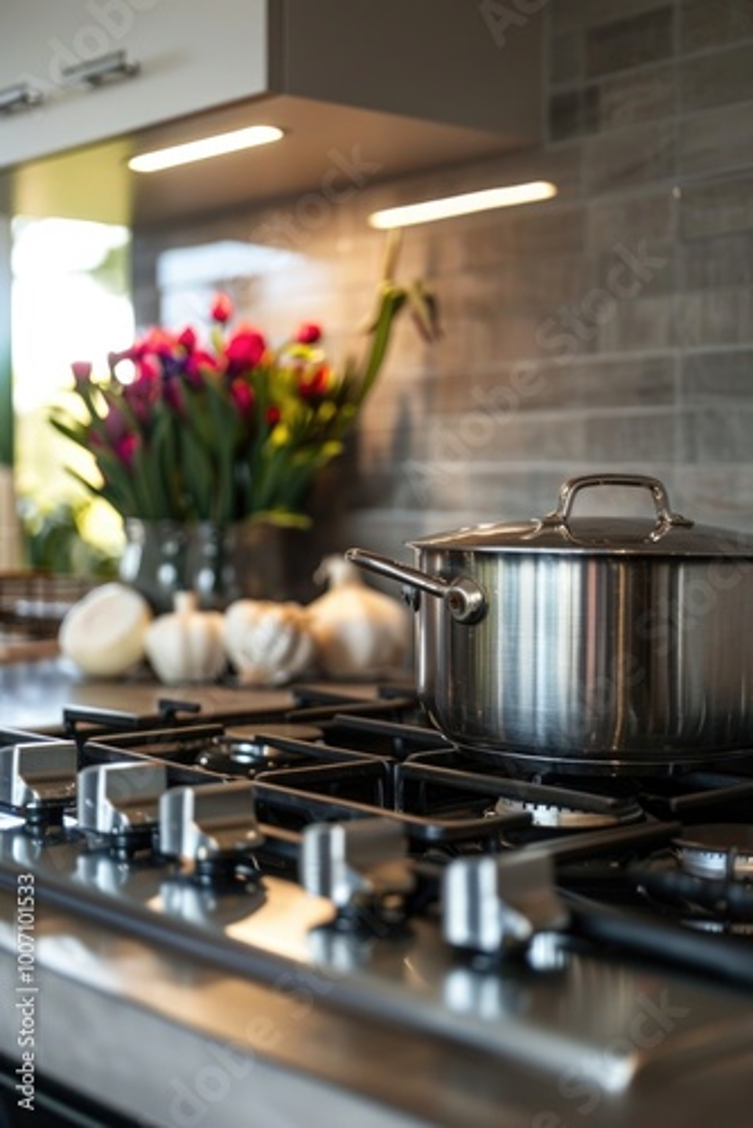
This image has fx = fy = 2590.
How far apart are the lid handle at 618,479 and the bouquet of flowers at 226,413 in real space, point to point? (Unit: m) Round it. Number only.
0.8

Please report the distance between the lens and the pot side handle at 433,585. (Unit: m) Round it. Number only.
1.6

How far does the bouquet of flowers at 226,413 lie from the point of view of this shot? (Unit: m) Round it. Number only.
2.3

